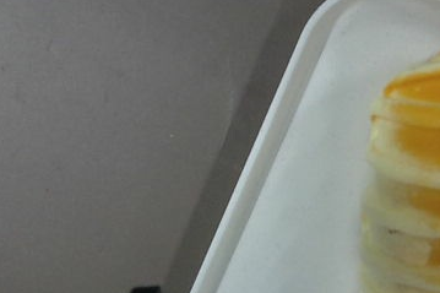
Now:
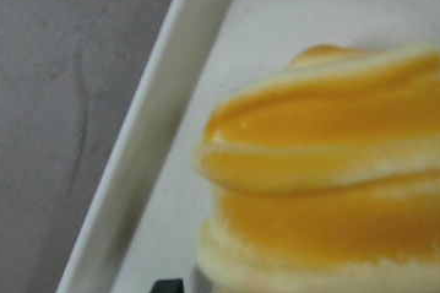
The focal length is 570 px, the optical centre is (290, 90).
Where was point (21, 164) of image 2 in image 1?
[190, 134]
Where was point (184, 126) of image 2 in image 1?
[301, 106]
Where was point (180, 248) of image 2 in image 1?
[297, 184]
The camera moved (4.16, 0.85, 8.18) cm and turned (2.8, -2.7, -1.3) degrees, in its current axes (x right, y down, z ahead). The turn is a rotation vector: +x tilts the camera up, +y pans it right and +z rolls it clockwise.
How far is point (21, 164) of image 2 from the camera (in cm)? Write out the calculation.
Same point in image 1: (190, 134)
Lens distortion: small
With the camera's turn undone = (190, 134) rotated by (-2.8, 2.7, 1.3) degrees = (216, 160)
Parallax in x = 216 - 21 = 195 px
Pixels from centre = 216 - 290 = -74 px
Depth = (focal length * move right - pixels from centre * move ahead) / parallax = (570 * 4.16 - (-74) * 8.18) / 195 = (2371.2 - (-605.32)) / 195 = 2976.52 / 195 = 15.3 cm
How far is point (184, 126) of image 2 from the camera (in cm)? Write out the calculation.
Same point in image 1: (301, 106)
Lens distortion: small
With the camera's turn undone = (301, 106) rotated by (-2.8, 2.7, 1.3) degrees = (327, 135)
Parallax in x = 327 - 184 = 143 px
Pixels from centre = 327 - 290 = 37 px
Depth = (focal length * move right - pixels from centre * move ahead) / parallax = (570 * 4.16 - 37 * 8.18) / 143 = (2371.2 - 302.66) / 143 = 2068.54 / 143 = 14.5 cm
